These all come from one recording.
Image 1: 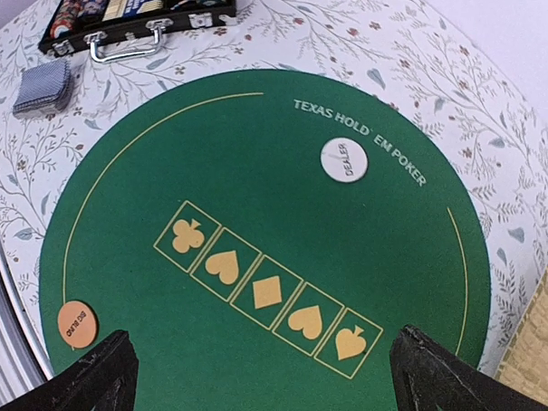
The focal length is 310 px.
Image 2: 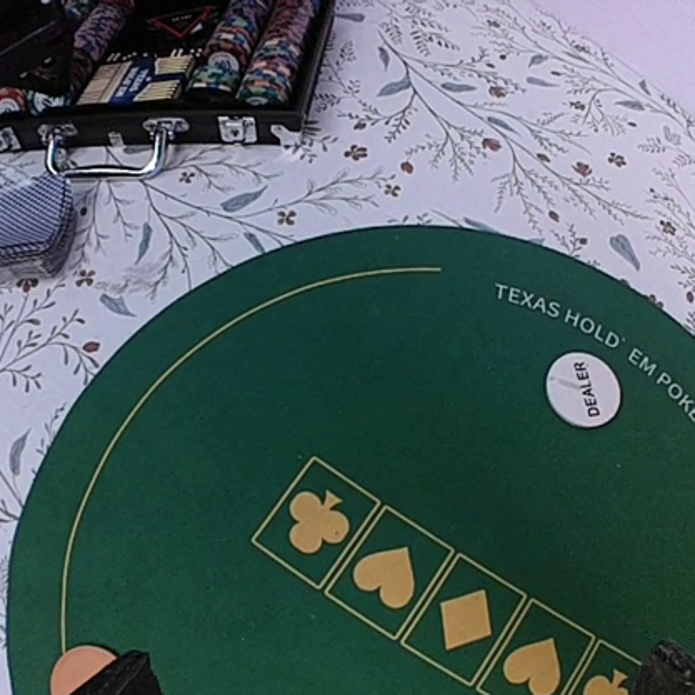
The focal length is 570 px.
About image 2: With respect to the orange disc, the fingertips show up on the right side of the frame.
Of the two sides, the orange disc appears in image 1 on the left.
